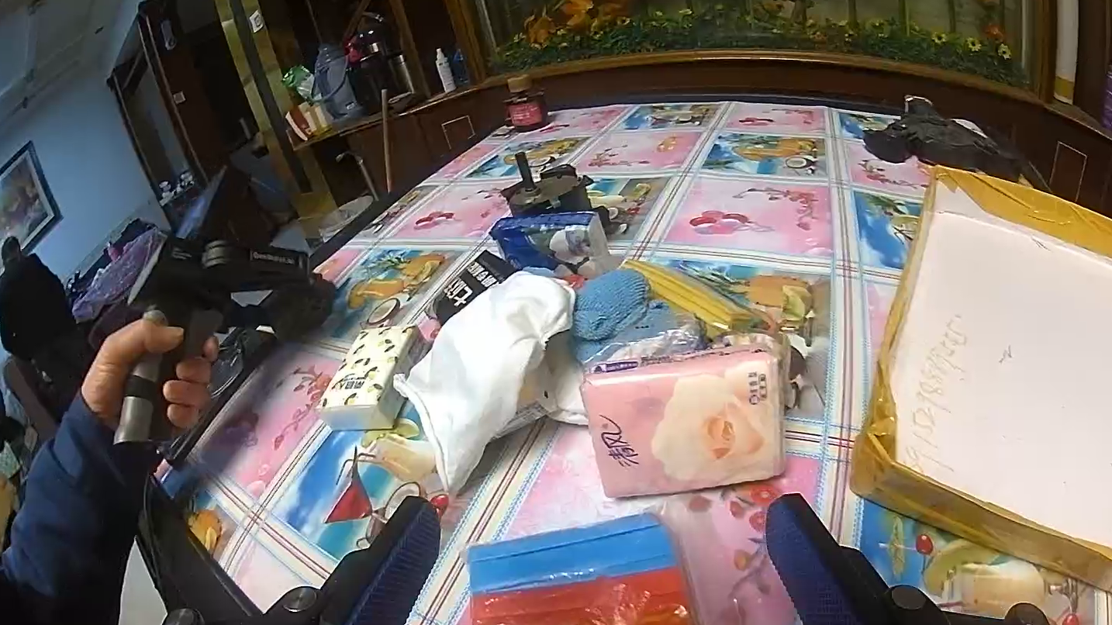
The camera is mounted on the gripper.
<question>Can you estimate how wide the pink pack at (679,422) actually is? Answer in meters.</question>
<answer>~0.081 m</answer>
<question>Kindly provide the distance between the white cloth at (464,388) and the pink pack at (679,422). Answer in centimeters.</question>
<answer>~10.1 cm</answer>
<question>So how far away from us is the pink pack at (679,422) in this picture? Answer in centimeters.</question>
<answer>~19.2 cm</answer>
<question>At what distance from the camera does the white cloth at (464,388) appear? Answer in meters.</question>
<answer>~0.218 m</answer>
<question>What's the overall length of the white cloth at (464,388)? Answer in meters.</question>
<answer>~0.098 m</answer>
